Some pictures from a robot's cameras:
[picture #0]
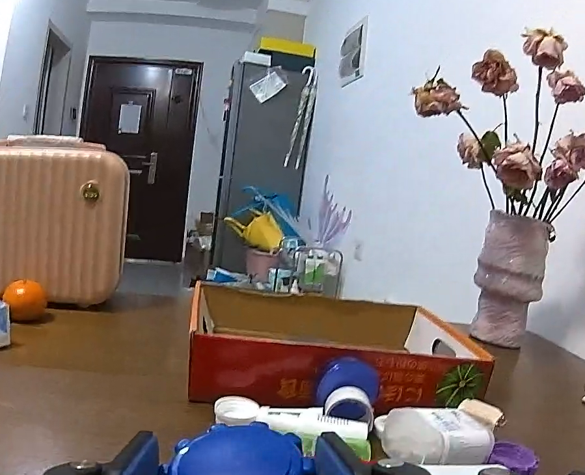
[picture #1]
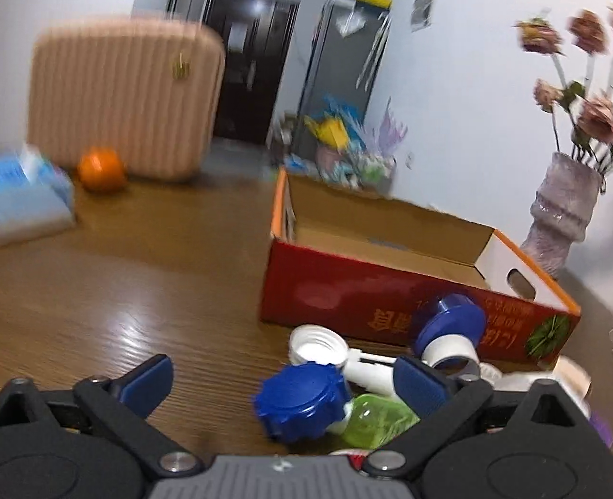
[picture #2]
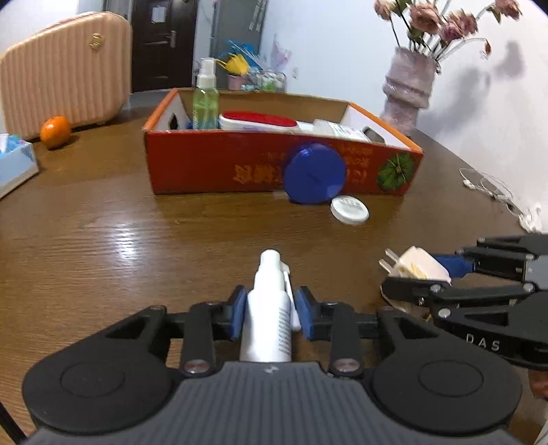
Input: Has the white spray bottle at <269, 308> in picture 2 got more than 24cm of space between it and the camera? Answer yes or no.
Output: no
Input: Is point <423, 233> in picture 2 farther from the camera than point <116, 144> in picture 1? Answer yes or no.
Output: no
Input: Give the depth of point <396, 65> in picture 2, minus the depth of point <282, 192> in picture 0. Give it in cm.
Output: -285.0cm
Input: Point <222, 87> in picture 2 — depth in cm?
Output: 263.7cm
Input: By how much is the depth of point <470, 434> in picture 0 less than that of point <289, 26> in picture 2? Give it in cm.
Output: 127.1cm
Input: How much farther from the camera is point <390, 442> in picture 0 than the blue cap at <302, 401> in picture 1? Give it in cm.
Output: 21.7cm
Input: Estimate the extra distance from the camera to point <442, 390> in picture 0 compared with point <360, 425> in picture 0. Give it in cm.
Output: 9.2cm
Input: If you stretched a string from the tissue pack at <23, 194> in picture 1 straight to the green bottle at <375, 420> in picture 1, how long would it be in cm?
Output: 36.5cm
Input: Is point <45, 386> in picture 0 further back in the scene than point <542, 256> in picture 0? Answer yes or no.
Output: no
